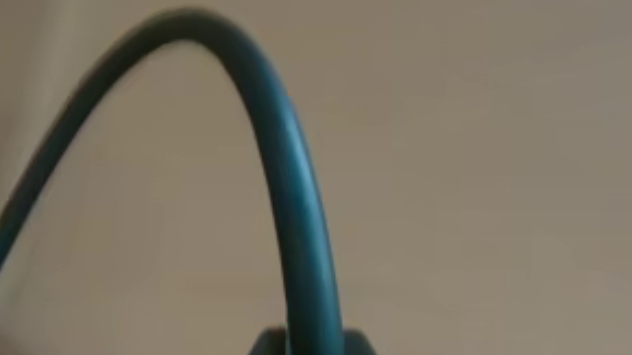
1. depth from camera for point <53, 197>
50.1 centimetres
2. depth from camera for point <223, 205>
44.4 centimetres
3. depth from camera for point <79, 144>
47.9 centimetres
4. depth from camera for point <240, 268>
45.1 centimetres
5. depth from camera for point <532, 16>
34.3 centimetres
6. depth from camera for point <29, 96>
48.7 centimetres
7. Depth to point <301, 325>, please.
8.0 centimetres
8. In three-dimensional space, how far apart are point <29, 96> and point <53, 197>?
7.2 centimetres
